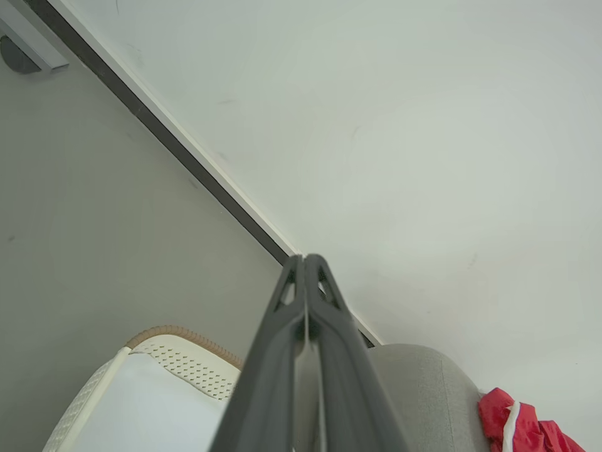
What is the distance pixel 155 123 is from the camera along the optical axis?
683mm

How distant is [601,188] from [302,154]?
60.1 centimetres

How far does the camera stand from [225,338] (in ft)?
2.02

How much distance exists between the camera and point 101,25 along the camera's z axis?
584 millimetres

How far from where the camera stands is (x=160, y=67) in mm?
612

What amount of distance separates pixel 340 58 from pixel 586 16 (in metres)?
0.38

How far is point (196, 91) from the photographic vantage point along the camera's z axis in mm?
628

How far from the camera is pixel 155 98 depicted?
2.128ft

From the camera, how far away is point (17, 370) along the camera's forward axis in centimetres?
35.6

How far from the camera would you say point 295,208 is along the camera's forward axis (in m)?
0.75

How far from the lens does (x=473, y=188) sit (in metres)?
0.64

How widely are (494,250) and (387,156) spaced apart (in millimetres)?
349

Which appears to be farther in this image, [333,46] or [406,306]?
[406,306]

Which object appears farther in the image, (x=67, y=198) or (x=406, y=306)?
(x=406, y=306)

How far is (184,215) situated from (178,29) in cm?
35.6

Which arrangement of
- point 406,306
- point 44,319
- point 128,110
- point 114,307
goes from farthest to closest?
1. point 406,306
2. point 128,110
3. point 114,307
4. point 44,319

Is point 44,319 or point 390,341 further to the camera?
point 390,341

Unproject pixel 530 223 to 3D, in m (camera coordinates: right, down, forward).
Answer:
(0.499, -0.005, 0.655)

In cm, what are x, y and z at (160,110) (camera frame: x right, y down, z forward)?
(-29.9, -24.7, 65.5)

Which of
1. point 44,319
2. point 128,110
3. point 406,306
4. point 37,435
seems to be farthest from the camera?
point 406,306

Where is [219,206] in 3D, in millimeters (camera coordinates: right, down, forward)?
(-204, -47, 771)

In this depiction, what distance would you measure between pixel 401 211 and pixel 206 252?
450mm

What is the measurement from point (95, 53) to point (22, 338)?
21.56 inches
